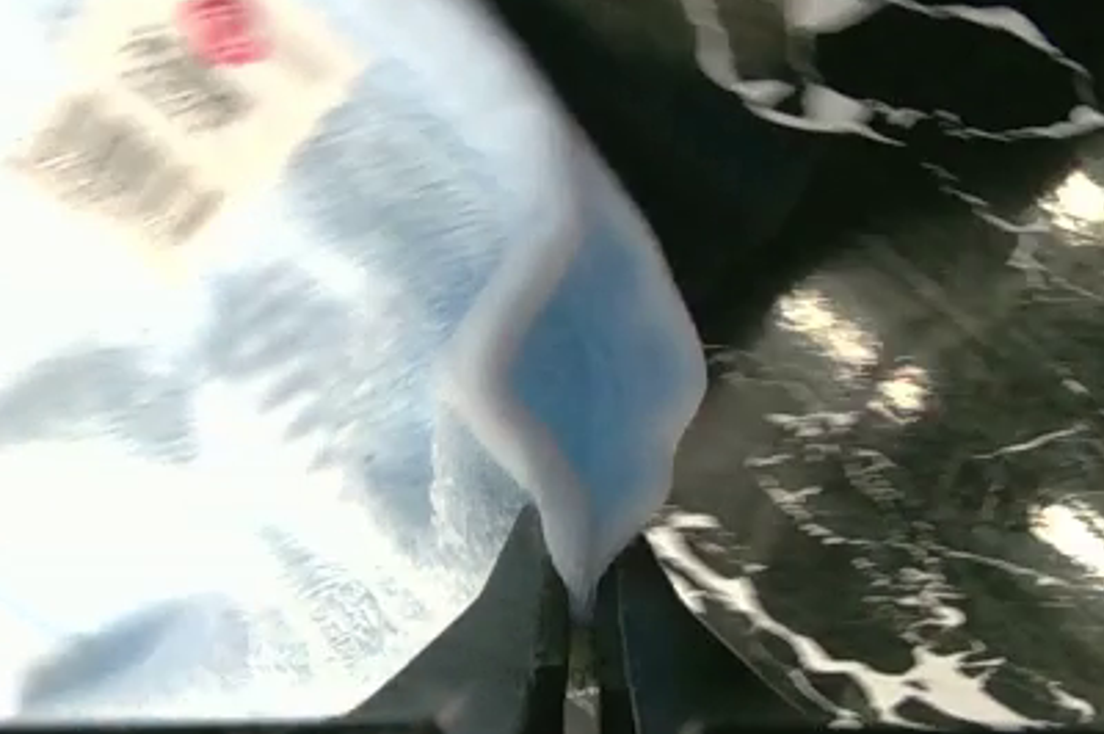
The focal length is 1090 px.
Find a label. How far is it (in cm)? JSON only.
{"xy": [208, 73], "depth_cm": 14.8}
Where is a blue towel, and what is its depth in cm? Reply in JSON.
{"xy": [208, 282], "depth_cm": 18.0}
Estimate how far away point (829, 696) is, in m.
0.21
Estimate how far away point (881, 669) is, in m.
0.20
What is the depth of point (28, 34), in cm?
15.7
